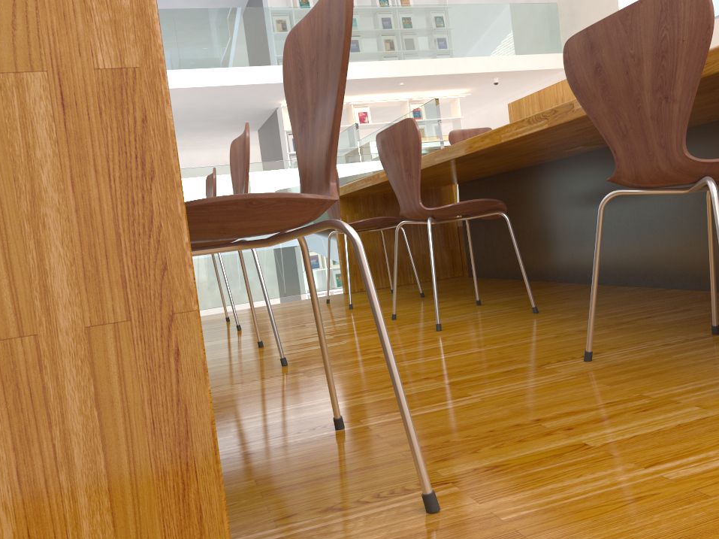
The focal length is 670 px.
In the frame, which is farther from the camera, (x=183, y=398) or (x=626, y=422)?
(x=626, y=422)

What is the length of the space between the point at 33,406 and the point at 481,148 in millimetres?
1903

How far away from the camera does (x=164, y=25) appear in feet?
26.5

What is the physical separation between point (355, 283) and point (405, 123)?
1.80 meters

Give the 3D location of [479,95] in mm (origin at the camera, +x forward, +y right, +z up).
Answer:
(10935, 1979, 2870)

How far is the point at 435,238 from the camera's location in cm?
402

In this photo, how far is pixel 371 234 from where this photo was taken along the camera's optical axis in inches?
153

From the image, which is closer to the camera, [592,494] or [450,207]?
[592,494]

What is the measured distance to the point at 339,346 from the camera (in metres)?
2.07

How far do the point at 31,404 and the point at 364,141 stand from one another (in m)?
5.25

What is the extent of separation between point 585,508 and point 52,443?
0.61m

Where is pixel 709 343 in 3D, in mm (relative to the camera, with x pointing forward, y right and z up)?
(1486, 783, -166)

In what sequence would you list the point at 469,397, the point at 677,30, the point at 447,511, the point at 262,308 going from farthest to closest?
the point at 262,308 → the point at 469,397 → the point at 677,30 → the point at 447,511

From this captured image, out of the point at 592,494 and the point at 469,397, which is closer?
the point at 592,494

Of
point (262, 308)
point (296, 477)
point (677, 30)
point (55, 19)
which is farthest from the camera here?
point (262, 308)

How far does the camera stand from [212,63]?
8246 mm

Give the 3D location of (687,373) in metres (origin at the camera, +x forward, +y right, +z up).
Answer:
(1.27, 0.62, -0.20)

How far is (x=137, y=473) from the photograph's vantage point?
1.26 ft

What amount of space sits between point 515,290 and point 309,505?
7.37 ft

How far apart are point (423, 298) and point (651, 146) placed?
1.95m

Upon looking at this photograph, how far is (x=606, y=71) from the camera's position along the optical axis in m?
1.29

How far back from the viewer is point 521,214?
3.30 m

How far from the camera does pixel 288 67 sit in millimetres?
1117
